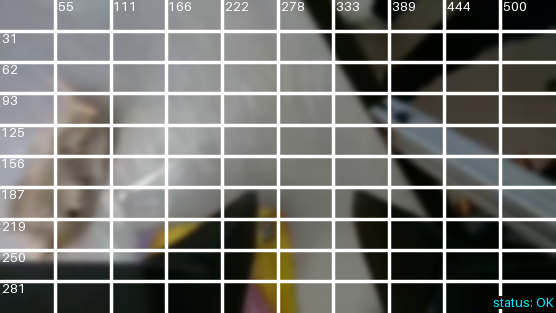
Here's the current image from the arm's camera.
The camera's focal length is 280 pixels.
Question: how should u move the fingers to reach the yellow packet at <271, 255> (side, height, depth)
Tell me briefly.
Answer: To get to the yellow packet at <271, 255>: 1.5 cm left, 3.9 cm down and 2.1 cm forward.

